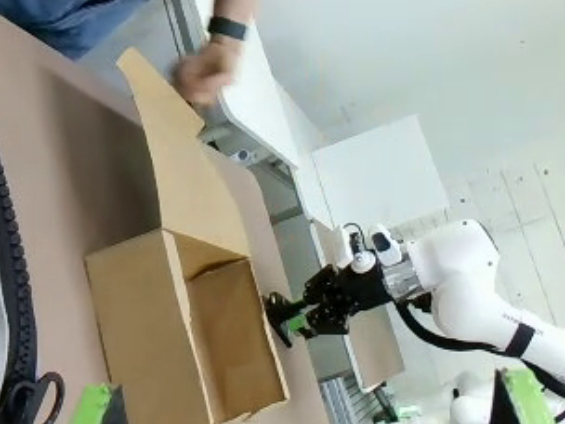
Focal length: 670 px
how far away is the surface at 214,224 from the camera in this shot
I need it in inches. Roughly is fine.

About 28 in

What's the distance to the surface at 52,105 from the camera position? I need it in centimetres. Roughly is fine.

About 65 cm

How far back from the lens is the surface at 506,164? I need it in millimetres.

About 3358 mm

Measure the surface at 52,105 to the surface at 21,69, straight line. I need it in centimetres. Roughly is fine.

About 5 cm

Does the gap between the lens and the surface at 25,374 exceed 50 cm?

No

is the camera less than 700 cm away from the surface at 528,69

Yes

